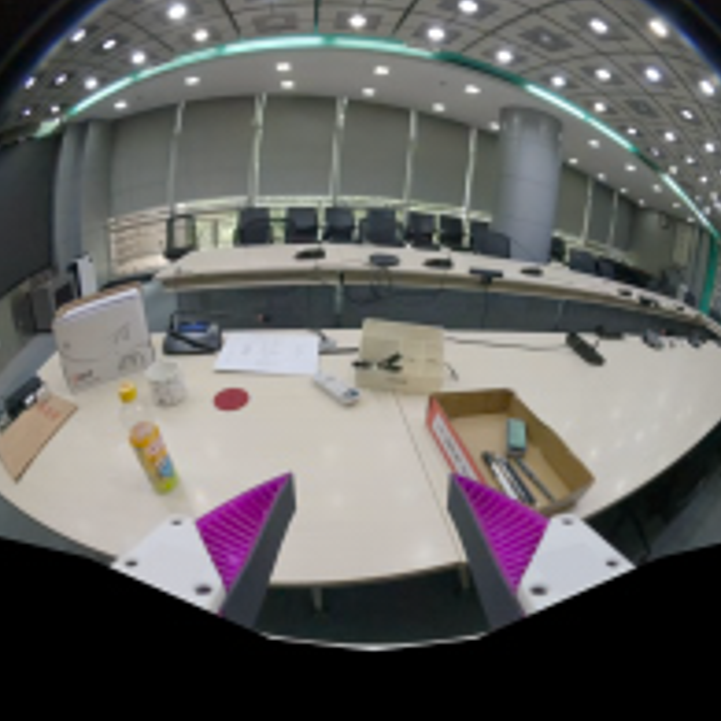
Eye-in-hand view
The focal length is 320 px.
Question: What's the distance to the small bottle from the camera position (centimetres)? Roughly is fine.
Answer: 43

Question: Please report how much more distance separates the camera from the spot at pixel 441,282 than from the open cardboard box near 482,430. Answer in centimetres. Roughly is fine.
Answer: 146

Question: Compute the norm of the vector from the spot at pixel 415,97 to the spot at pixel 549,116. Answer in centimetres. Roughly is fine.
Answer: 212

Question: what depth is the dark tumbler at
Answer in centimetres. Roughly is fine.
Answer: not found

Question: Measure the spot at pixel 378,508 to the spot at pixel 578,356, straight line. Answer in centimetres. Roughly is fine.
Answer: 103

Question: Where in the image can you see a long pale table?
Answer: 367,464

